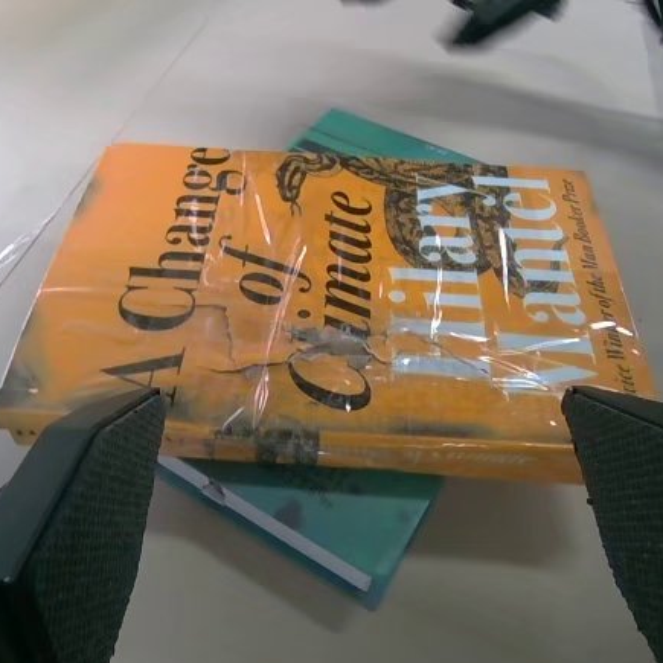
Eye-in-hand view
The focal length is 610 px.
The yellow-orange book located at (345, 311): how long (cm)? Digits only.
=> 22.5
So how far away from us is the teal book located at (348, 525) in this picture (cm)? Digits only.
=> 20.4
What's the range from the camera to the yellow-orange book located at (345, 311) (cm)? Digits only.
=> 22.9
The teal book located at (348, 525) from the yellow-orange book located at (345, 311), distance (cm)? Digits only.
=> 7.9
